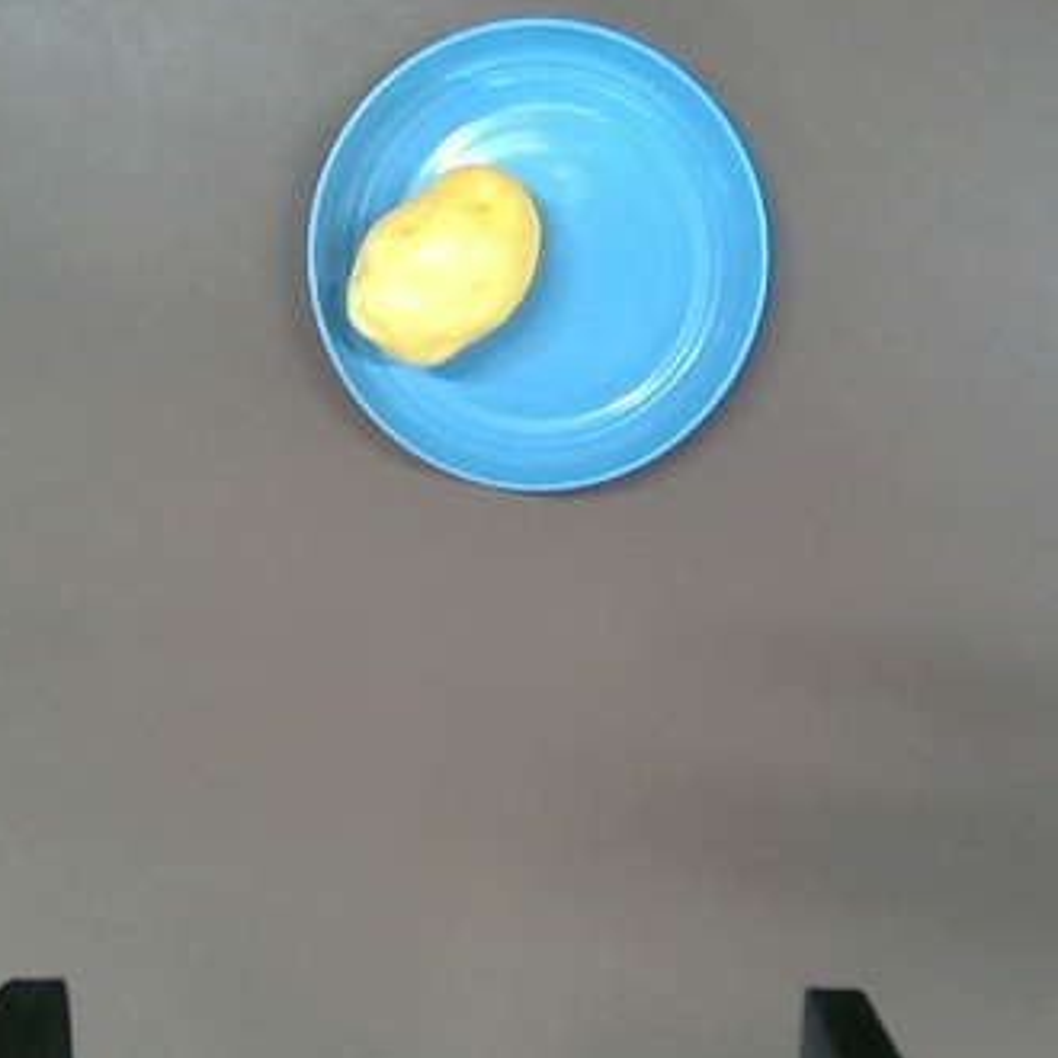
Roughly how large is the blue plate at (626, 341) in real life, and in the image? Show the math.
Real size ≈ 19.9 cm
Opposite edges: (374, 419), (703, 90)
Apparent size = √((703 − 374)² + (419 − 90)²) = 465 px
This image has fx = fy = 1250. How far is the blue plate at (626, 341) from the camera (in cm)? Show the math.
Distance = focal length × real size / apparent size = 1250 × 19.9 / 465 = 53.5 cm
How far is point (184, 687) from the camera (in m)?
0.61
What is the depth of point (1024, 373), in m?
0.56
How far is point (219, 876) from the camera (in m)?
0.63
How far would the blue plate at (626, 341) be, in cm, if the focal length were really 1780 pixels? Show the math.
Distance = focal length × real size / apparent size = 1780 × 19.9 / 465 = 76.2 cm
